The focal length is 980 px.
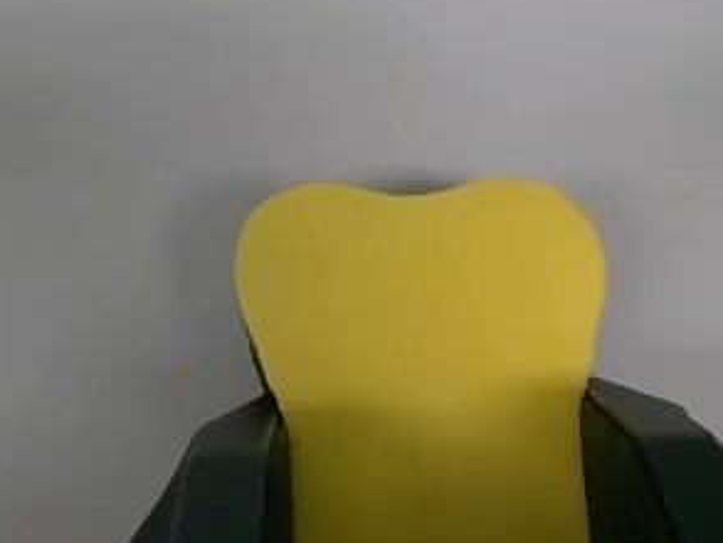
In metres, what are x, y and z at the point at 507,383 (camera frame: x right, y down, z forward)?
(0.014, 0.011, 0.091)

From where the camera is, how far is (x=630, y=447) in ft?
0.25

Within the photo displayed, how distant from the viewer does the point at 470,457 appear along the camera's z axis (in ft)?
0.29

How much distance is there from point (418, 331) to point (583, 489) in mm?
21

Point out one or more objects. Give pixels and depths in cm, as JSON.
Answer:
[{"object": "eraser", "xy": [425, 487], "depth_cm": 8.7}]

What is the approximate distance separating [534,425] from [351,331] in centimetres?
1.9

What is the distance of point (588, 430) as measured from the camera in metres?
0.09

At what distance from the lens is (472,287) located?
94 millimetres

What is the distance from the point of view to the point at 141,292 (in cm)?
11.1

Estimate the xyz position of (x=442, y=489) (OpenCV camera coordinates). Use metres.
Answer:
(0.007, 0.020, 0.087)

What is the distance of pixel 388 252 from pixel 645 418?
0.03 m

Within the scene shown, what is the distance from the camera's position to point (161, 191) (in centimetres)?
11.4

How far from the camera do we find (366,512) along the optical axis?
8.6 cm

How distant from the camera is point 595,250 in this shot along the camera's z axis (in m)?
0.10
